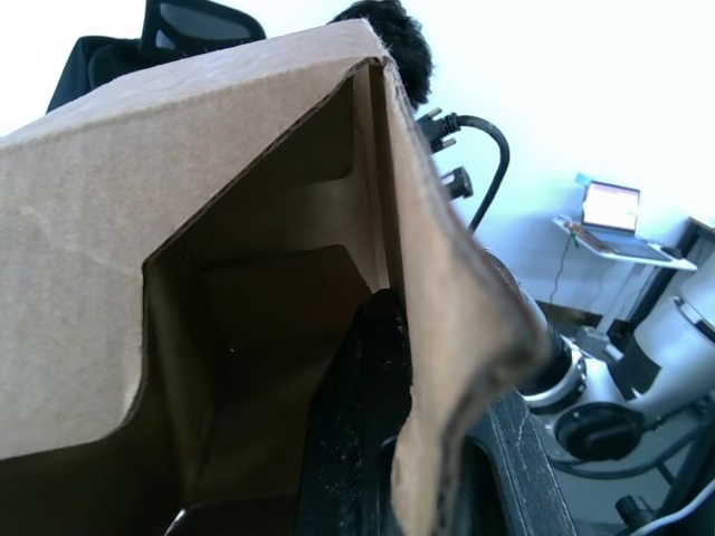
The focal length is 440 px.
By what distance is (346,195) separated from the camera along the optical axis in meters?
0.143

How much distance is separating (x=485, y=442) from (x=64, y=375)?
5.5 centimetres

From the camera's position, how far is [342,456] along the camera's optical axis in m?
0.059

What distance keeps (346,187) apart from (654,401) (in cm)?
31.5

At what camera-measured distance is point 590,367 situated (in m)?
0.342

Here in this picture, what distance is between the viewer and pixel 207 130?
5.3cm

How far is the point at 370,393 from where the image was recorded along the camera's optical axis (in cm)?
6.4

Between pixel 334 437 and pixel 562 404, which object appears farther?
pixel 562 404

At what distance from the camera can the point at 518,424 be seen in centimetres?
6.3

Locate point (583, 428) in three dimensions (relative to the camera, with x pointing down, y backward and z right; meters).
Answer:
(0.127, -0.344, 0.177)

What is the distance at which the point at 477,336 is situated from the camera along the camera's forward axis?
0.166 ft

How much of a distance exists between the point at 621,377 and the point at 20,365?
38.1cm

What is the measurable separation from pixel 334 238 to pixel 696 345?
28.7 cm

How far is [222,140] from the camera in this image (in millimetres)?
53

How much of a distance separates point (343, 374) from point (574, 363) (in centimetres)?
31.7

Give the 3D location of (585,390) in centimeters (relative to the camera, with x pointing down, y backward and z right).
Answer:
(9.5, -33.7, 17.6)

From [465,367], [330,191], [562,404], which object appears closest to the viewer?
[465,367]

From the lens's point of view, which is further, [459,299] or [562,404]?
[562,404]

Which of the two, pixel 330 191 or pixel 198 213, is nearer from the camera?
pixel 198 213

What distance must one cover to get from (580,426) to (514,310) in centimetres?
35.4

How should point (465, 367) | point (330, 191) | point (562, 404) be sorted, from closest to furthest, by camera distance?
1. point (465, 367)
2. point (330, 191)
3. point (562, 404)

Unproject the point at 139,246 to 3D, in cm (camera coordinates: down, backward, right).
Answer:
(-0.2, -5.2, -2.6)

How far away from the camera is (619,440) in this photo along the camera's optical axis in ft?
1.125
